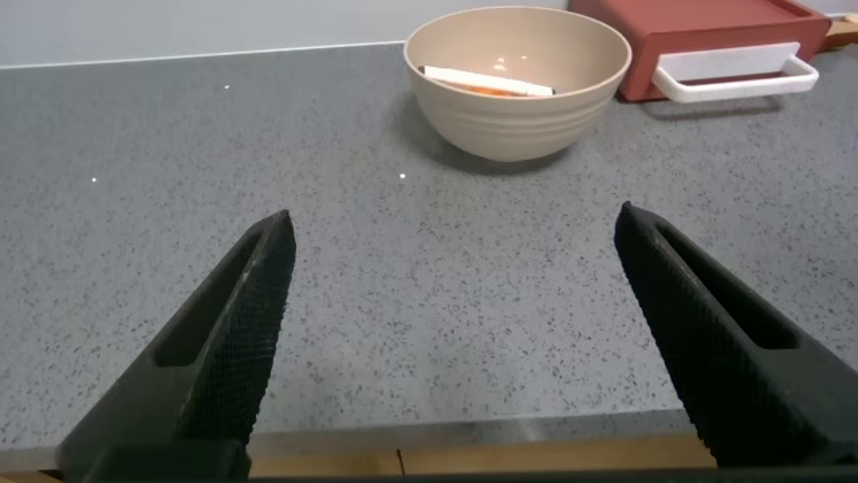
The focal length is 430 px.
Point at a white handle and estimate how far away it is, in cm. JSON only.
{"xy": [760, 59], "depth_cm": 45.6}
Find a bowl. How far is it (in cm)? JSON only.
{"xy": [550, 47], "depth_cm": 44.7}
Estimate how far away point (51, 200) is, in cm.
41.0
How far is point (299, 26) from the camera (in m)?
0.615
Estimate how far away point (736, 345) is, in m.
0.075
